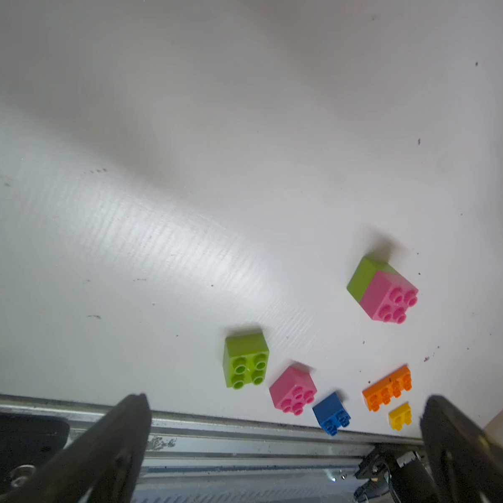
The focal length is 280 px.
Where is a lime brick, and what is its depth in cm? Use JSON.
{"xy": [246, 353], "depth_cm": 21.1}
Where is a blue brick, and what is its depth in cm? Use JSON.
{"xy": [333, 418], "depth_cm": 30.4}
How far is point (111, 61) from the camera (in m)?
0.122
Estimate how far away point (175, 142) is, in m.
0.145
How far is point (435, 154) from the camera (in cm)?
21.0
